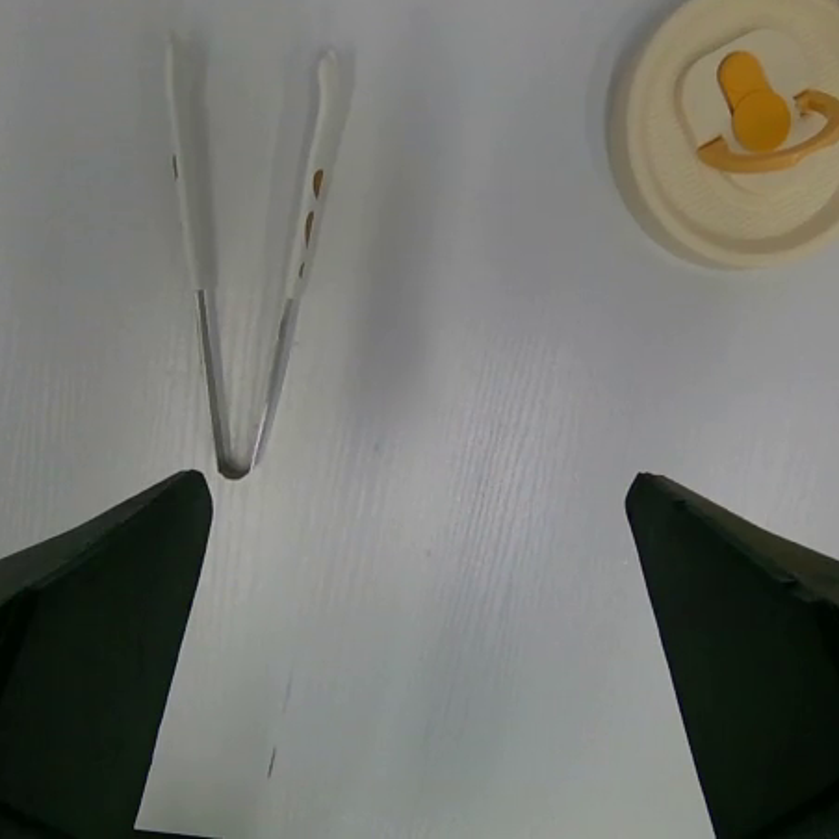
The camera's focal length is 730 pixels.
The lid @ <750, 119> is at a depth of 0.29m.
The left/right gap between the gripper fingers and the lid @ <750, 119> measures 0.13m to the right.
